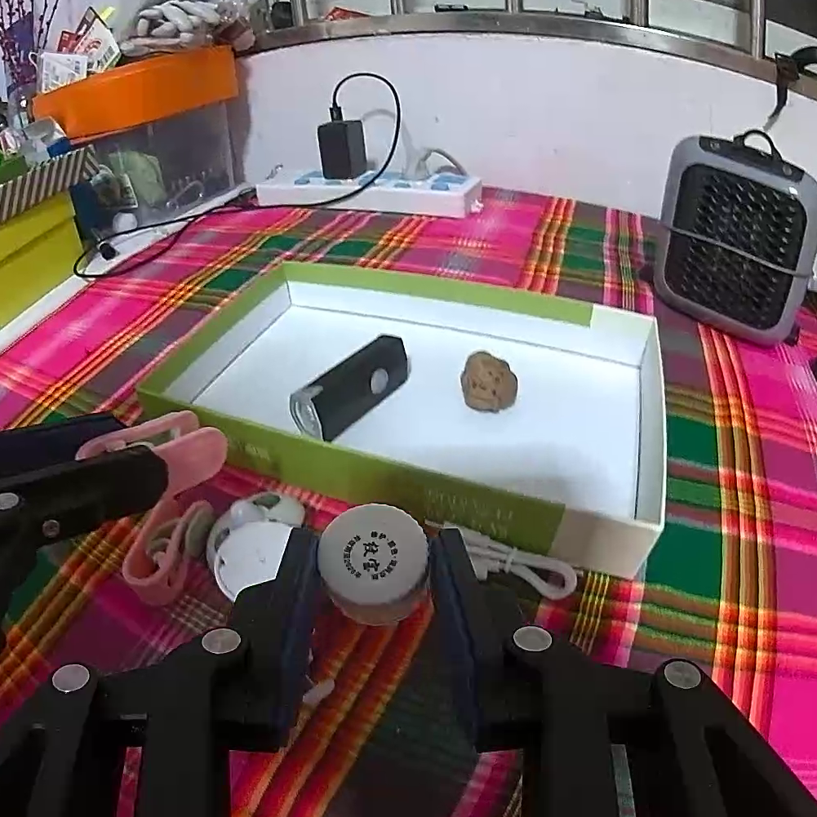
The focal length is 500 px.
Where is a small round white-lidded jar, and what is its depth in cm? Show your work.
Pixel: (375, 547)
Edge pixels: (373, 503), (373, 624)
Apparent span = 624 - 503 = 121 px
Physical span ≈ 3.0 cm
Distance = focal length * physical span / apparent span = 500 * 3.0 / 121 = 12.4 cm
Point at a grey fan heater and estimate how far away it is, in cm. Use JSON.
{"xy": [742, 211], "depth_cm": 23.9}
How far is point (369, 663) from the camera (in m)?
0.163
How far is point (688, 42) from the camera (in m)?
0.332
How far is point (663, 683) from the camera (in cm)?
6.3
